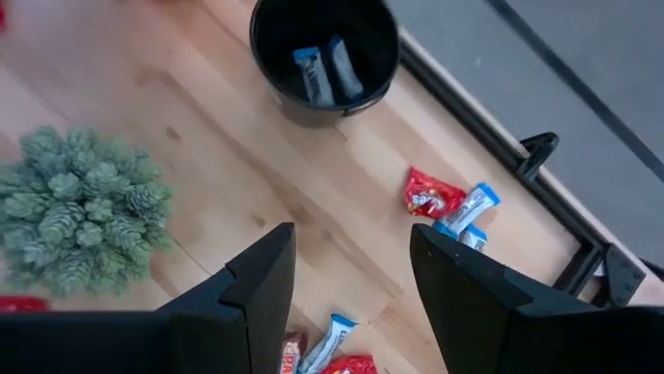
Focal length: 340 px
Query: To line the hand up with the black basket at <326, 57>, how far left or right, and how far up or down?
Result: Correction is 1.6cm left and 5.5cm up.
Query: After going 20cm forward, am I still short of the black basket at <326, 57>? Return a boolean.
Result: True
